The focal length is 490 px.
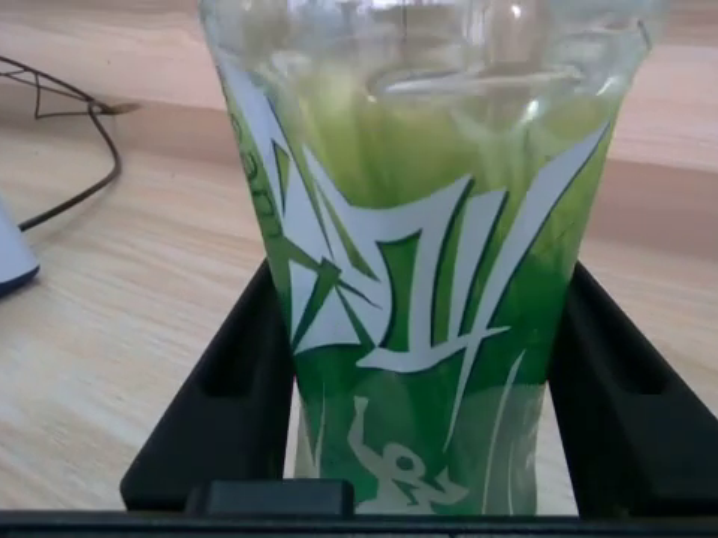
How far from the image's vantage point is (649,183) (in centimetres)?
32.5

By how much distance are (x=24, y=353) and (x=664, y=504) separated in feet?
0.856

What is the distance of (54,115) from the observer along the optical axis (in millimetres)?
578

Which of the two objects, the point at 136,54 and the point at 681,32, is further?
the point at 136,54

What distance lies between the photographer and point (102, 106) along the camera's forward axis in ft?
1.958

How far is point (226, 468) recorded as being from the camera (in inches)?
2.74

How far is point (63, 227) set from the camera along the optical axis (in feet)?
1.111

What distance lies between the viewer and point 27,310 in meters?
0.262

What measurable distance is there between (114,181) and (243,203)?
0.131 metres

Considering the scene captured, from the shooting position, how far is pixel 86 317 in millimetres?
253

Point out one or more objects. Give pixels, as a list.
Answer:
- green-labelled bottle [419,224]

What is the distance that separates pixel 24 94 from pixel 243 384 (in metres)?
0.763

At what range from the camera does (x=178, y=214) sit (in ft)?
1.118

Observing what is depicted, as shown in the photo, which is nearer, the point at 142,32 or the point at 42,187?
the point at 42,187

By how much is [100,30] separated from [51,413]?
0.540 m

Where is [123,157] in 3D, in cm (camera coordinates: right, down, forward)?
(-21.1, -10.0, 44.6)

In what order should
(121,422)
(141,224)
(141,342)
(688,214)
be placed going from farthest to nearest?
1. (141,224)
2. (688,214)
3. (141,342)
4. (121,422)

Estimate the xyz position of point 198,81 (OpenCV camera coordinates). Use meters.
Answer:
(-0.178, -0.209, 0.550)
